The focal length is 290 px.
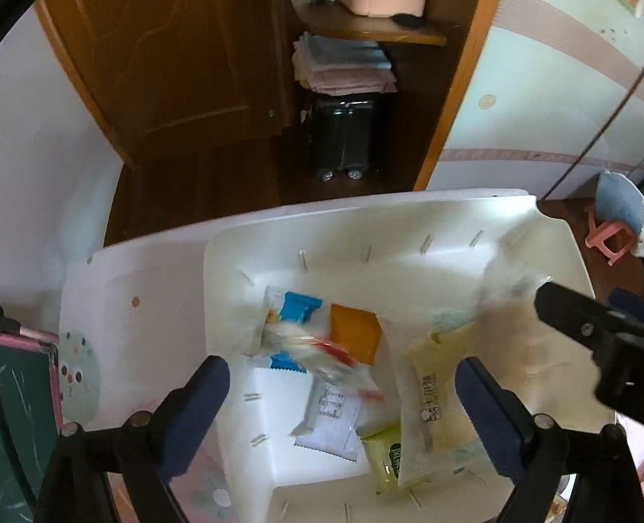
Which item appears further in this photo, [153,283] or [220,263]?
[153,283]

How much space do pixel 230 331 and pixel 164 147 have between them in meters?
1.371

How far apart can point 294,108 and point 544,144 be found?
1.034m

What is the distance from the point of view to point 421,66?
594 mm

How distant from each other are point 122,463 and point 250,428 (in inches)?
6.51

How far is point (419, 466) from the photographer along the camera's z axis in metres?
0.183

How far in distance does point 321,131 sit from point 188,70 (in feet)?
2.031

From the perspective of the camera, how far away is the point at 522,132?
0.683 metres

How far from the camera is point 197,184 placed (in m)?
1.178

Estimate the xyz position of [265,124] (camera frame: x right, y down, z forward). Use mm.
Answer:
(-263, -633, 1211)

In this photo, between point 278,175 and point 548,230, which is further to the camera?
point 278,175

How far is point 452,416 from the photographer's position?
0.193 m

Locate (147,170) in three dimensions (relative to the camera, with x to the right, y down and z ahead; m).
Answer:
(-0.897, -0.475, 1.236)

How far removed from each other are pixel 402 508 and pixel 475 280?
23.3 cm

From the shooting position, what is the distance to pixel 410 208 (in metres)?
0.213

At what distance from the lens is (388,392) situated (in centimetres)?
22.6

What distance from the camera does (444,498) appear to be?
158 millimetres

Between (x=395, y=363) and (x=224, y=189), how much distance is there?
112.7 centimetres

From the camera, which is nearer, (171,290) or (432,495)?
(432,495)

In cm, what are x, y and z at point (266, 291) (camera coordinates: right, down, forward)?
(-5.3, 2.8, 27.1)

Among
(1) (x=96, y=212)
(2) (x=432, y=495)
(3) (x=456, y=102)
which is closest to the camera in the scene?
(2) (x=432, y=495)

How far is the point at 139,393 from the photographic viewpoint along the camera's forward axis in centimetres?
23.4

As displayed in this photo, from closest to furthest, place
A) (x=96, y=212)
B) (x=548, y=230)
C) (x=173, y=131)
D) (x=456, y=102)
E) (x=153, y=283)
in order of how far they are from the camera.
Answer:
(x=548, y=230) → (x=153, y=283) → (x=456, y=102) → (x=96, y=212) → (x=173, y=131)
